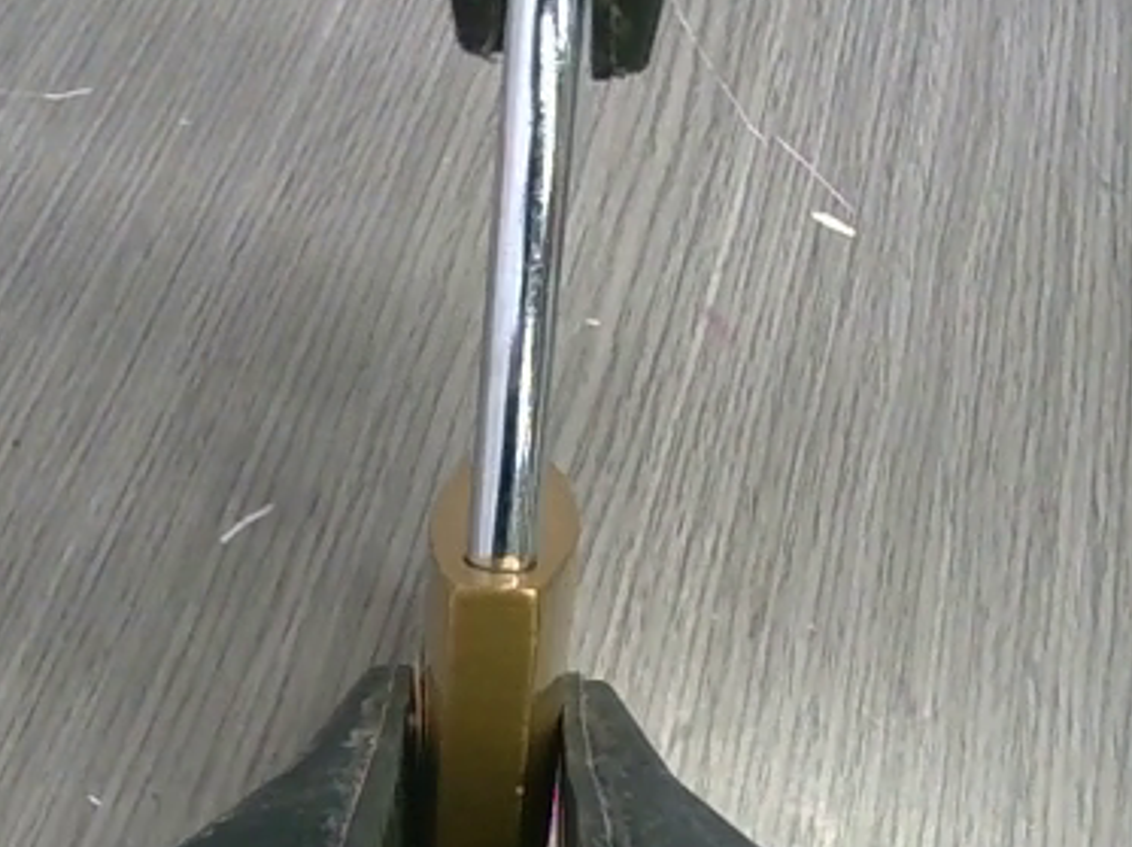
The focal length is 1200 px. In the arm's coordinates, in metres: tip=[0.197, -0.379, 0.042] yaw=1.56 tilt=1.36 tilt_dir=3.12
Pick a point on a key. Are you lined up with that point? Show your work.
Key: at (487, 818)
Where the gripper would land if lowered straight down: (474, 699)
Error right in the picture ≈ 0.000 m
Error up in the picture ≈ -0.023 m
Picture right, in the arm's axes = (cos(yaw), sin(yaw)) = (cos(1.56), sin(1.56)) = (0.011, 1.000)
Picture up, in the arm's axes = (-sin(yaw), cos(yaw)) = (-1.000, 0.011)
Move = error right × picture right + error up × picture up = 0.000 × (0.011, 1.000) + (-0.023) × (-1.000, 0.011) = (0.023, 0.000) m
Target = tip + move = (0.197, -0.379) + (0.023, 0.000) = (0.220, -0.379) m
Length of the move = √(0.023² + 0.000²) = 0.023 m
Lined up (within 0.02 m)? 0.023 ≥ 0.02, so no
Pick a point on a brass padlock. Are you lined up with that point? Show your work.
Brass padlock: at (493, 711)
Where the gripper would land if lowered straight down: (474, 699)
Error right in the picture ≈ 0.000 m
Error up in the picture ≈ -0.015 m
Picture right, in the arm's axes = (cos(yaw), sin(yaw)) = (cos(1.56), sin(1.56)) = (0.011, 1.000)
Picture up, in the arm's axes = (-sin(yaw), cos(yaw)) = (-1.000, 0.011)
Move = error right × picture right + error up × picture up = 0.000 × (0.011, 1.000) + (-0.015) × (-1.000, 0.011) = (0.015, 0.000) m
Target = tip + move = (0.197, -0.379) + (0.015, 0.000) = (0.212, -0.379) m
Length of the move = √(0.015² + 0.000²) = 0.015 m
Lined up (within 0.02 m)? 0.015 < 0.02, so yes
